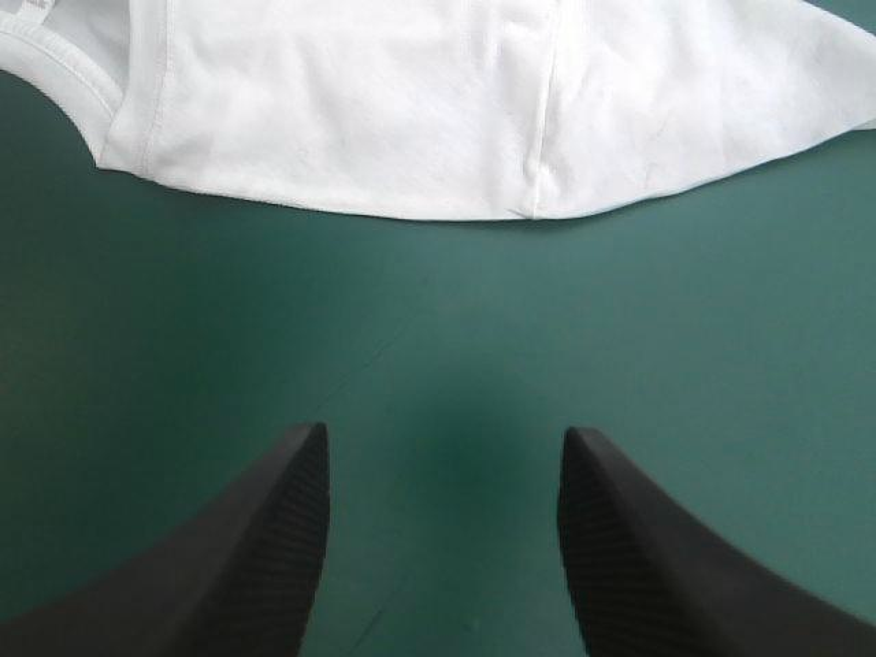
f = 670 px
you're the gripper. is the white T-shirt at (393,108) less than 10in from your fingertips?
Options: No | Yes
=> Yes
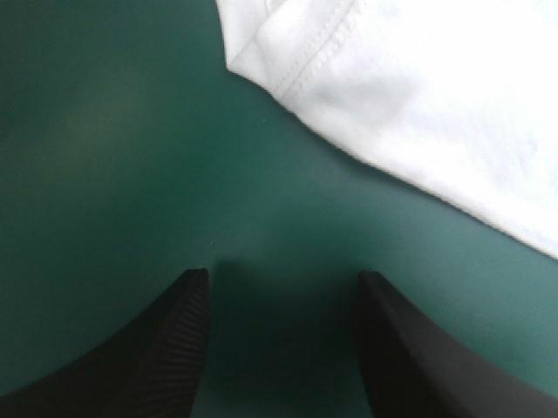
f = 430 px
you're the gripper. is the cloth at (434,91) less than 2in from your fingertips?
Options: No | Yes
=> No
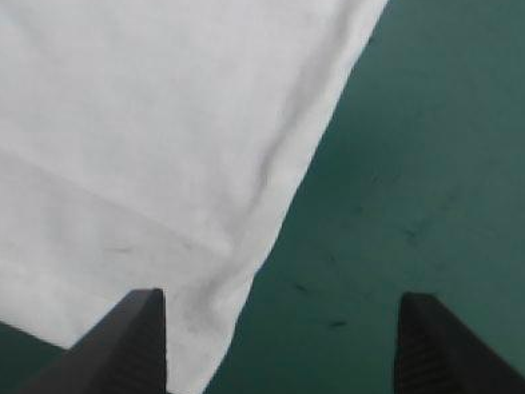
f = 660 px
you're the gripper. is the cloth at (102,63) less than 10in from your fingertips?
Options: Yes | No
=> Yes
